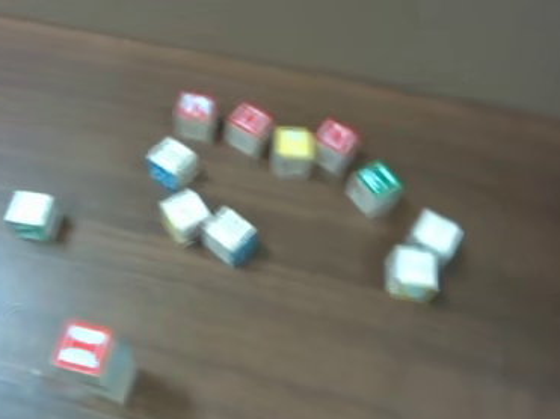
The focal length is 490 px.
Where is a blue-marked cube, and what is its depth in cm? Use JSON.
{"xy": [171, 160], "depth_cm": 43.1}
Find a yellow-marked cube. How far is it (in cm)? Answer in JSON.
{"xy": [292, 151], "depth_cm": 43.8}
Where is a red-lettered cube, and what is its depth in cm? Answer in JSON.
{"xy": [248, 127], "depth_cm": 45.0}
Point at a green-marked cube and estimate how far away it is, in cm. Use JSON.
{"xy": [373, 190], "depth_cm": 42.1}
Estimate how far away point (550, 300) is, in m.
0.407
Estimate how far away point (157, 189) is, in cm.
45.5
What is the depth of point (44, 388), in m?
0.378
